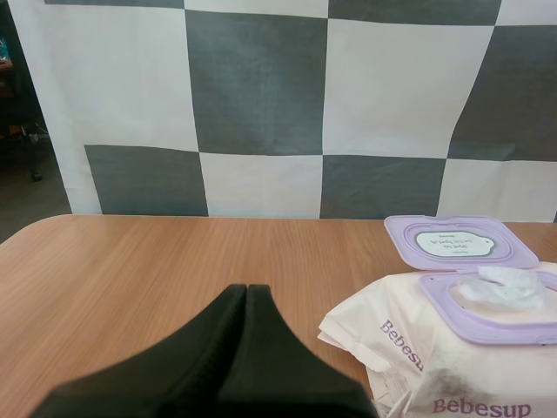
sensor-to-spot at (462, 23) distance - 12.3 in
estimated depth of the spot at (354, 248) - 15.2 in
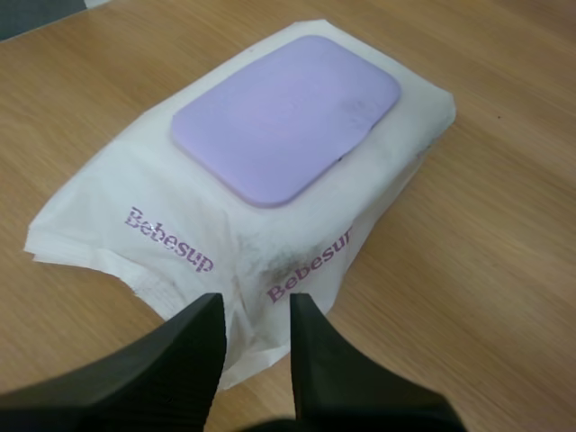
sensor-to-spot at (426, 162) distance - 10.1 in
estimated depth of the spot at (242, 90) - 6.1 in
